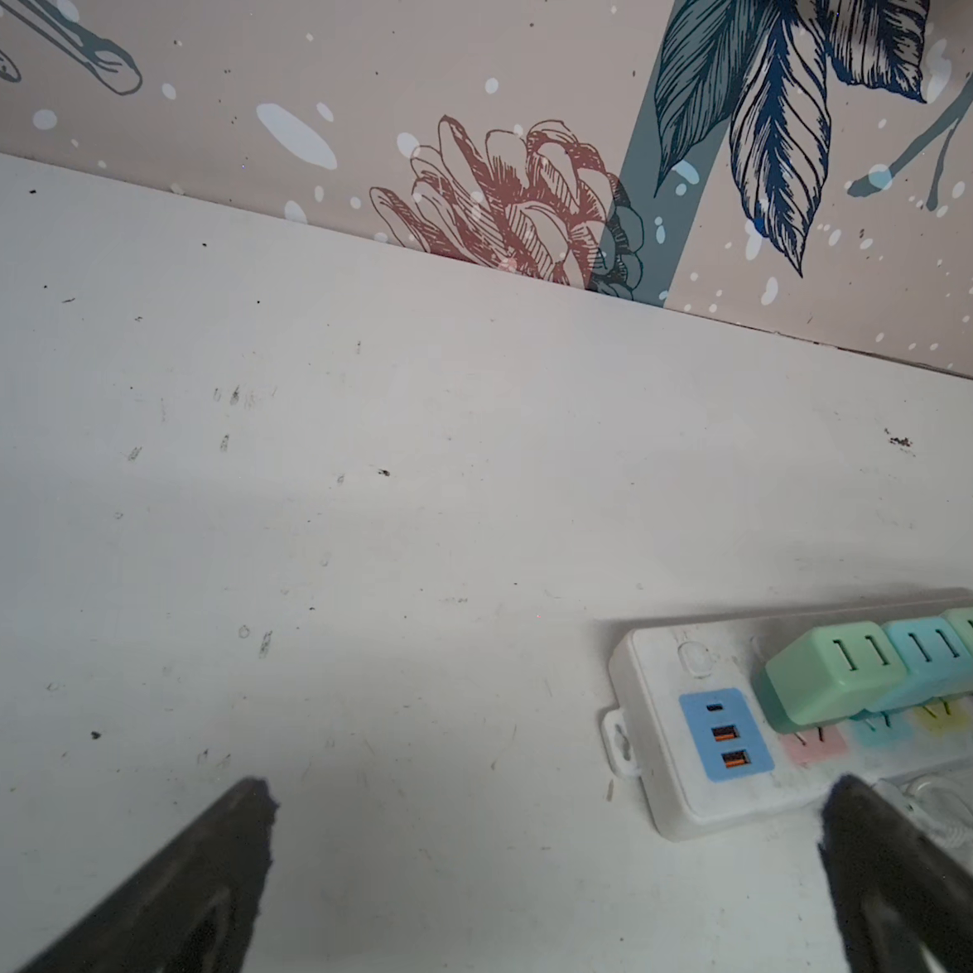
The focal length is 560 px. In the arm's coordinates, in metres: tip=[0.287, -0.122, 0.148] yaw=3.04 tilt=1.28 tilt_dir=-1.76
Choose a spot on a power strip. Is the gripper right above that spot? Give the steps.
Power strip: at (699, 774)
Where the gripper would land: (421, 956)
Error right in the picture ≈ 0.098 m
Error up in the picture ≈ 0.052 m
Picture right, in the arm's axes = (cos(yaw), sin(yaw)) = (cos(3.04), sin(3.04)) = (-0.995, 0.101)
Picture up, in the arm's axes = (-sin(yaw), cos(yaw)) = (-0.101, -0.995)
Move = error right · picture right + error up · picture up = 0.098 · (-0.995, 0.101) + 0.052 · (-0.101, -0.995) = (-0.103, -0.042) m
New position = tip + move = (0.287, -0.122) + (-0.103, -0.042) = (0.184, -0.164) m
Length of the move = √((-0.103)² + (-0.042)²) = 0.111 m
Lined up (within 0.02 m)? 0.111 ≥ 0.02, so no
